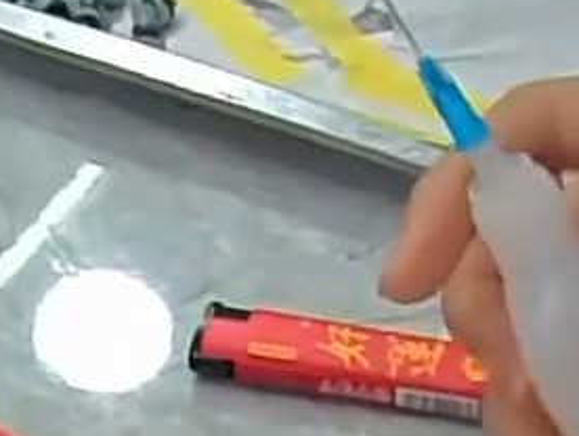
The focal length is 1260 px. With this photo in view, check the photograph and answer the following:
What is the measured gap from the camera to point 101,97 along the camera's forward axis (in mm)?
381

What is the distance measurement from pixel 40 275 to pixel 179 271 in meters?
0.04

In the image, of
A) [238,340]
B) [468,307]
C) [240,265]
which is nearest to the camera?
[468,307]

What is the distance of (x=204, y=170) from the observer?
359mm

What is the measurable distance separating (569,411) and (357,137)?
0.13 metres

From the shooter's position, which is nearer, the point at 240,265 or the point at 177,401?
the point at 177,401

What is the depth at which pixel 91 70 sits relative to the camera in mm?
374

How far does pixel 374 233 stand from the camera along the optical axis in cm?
33.8

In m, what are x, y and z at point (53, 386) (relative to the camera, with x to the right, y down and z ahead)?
(-0.054, 0.039, 0.304)

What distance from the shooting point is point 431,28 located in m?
0.40

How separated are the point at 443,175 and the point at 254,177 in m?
0.15

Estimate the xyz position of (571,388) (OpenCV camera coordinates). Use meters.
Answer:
(0.050, 0.031, 0.223)

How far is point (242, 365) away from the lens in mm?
297

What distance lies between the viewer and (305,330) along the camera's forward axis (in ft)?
0.98

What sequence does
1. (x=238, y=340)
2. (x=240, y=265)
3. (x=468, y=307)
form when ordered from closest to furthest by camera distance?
(x=468, y=307)
(x=238, y=340)
(x=240, y=265)

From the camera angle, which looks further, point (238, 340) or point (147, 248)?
point (147, 248)

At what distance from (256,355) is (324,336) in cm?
1.6

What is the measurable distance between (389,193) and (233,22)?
0.10 metres

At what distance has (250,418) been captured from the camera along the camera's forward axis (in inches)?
11.62

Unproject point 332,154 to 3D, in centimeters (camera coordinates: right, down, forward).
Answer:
(1.2, -1.8, 34.8)

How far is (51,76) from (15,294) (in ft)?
0.29

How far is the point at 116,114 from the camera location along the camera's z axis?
38.1 cm

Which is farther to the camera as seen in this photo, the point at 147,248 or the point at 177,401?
the point at 147,248
